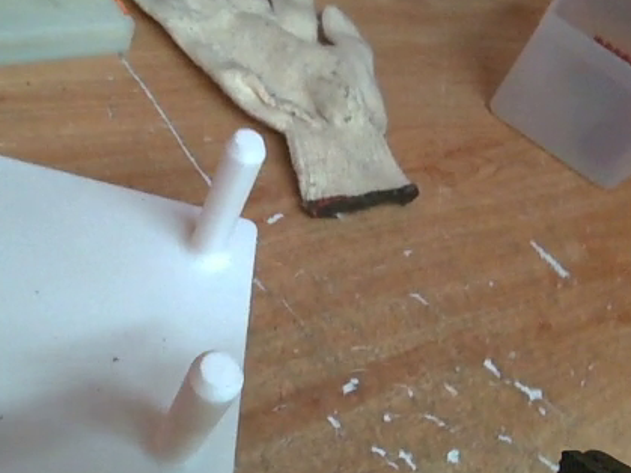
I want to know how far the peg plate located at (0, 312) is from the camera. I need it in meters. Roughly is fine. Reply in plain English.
The distance from the camera to the peg plate located at (0, 312) is 0.18 meters.
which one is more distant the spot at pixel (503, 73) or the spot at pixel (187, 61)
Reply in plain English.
Of the spot at pixel (503, 73) and the spot at pixel (187, 61), the one sitting further away is the spot at pixel (503, 73).
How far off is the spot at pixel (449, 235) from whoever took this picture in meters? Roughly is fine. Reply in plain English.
From where the picture was taken, the spot at pixel (449, 235) is about 0.31 meters away.
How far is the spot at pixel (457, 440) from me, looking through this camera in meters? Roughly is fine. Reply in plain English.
The depth of the spot at pixel (457, 440) is 0.24 meters.
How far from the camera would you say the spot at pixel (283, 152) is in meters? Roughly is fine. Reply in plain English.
Measured from the camera, the spot at pixel (283, 152) is 0.30 meters away.
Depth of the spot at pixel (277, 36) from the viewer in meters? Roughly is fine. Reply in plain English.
In camera coordinates, the spot at pixel (277, 36) has a depth of 0.33 meters.
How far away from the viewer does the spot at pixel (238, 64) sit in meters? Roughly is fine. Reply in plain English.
Looking through the camera, the spot at pixel (238, 64) is about 0.32 meters away.
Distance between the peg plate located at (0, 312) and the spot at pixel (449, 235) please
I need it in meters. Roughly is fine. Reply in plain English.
The real-world distance between the peg plate located at (0, 312) and the spot at pixel (449, 235) is approximately 0.22 meters.
